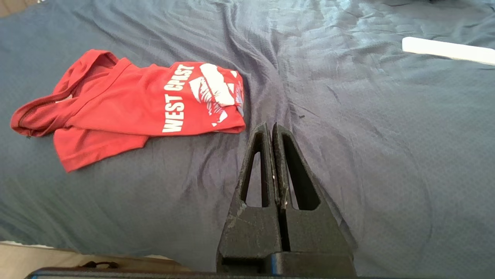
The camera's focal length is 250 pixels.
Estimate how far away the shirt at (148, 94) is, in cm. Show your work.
Actual size ≈ 31.8 cm
Edges: (11, 127), (239, 73)
Apparent size = √((239 - 11)² + (127 - 73)²) = 234 px
Distance from the camera = focal length · actual size / apparent size = 250 · 31.8 / 234 = 34.0 cm
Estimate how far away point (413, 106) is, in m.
0.388
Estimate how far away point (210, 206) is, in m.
0.293
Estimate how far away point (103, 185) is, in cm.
30.3
